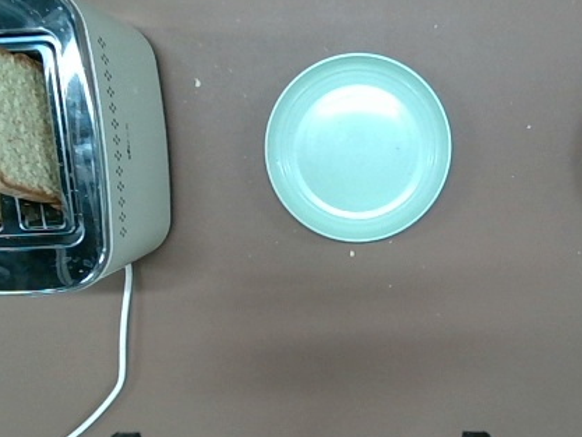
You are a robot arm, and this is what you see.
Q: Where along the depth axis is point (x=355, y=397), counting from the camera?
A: around 25.1 in
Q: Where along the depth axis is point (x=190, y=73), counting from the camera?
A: around 23.9 in
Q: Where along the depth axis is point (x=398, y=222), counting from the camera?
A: around 23.1 in
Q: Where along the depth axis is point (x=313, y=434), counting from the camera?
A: around 25.6 in
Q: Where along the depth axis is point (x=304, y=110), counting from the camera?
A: around 23.2 in
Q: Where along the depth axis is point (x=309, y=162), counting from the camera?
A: around 23.6 in
